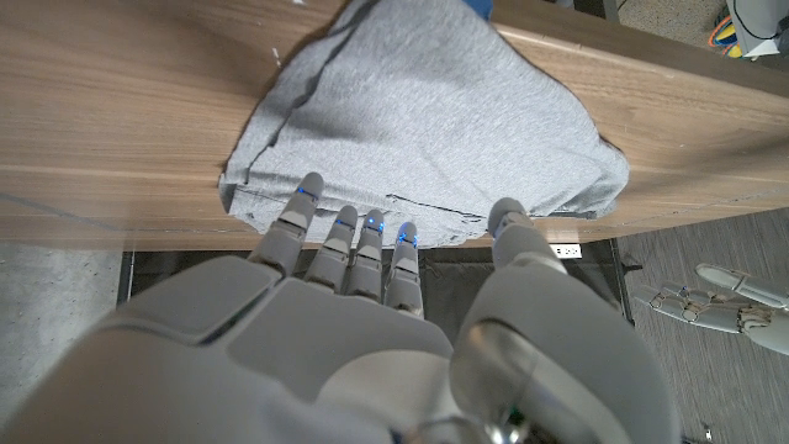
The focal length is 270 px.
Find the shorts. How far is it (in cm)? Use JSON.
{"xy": [419, 117], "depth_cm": 19.3}
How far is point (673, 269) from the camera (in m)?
1.47
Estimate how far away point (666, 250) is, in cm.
149.8
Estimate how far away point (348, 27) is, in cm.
12.7
